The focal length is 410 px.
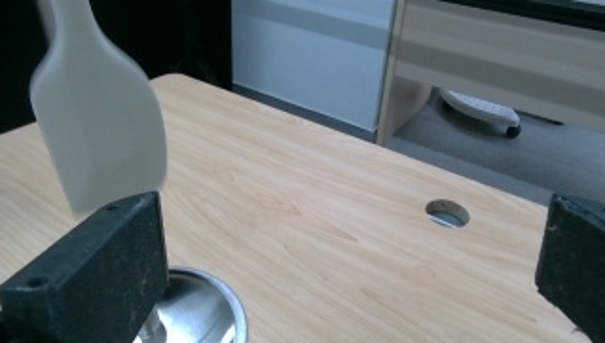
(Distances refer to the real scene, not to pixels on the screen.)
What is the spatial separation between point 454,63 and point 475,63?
69mm

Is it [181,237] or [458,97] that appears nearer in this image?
[181,237]

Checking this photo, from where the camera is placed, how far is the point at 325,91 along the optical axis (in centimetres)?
173.8

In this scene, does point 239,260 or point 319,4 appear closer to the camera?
point 239,260

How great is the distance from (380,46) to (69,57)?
1437 millimetres

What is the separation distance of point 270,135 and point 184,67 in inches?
40.02

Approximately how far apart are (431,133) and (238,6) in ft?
3.348

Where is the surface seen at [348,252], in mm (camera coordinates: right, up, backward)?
(46, -81, -409)

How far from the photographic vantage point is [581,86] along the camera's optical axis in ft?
4.024

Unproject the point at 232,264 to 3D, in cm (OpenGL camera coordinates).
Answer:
(-6.6, -8.8, -39.2)

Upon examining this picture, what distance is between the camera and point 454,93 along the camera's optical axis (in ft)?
6.382

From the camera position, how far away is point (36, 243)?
1.327 ft

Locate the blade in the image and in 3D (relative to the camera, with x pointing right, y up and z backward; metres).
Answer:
(91, 133), at (-0.104, 0.019, -0.208)

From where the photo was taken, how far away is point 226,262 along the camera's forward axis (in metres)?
0.393

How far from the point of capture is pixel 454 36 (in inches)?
54.08

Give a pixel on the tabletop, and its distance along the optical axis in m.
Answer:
[448,213], 0.469 m

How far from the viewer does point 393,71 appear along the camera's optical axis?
1.556 metres

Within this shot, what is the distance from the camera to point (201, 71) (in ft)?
4.885
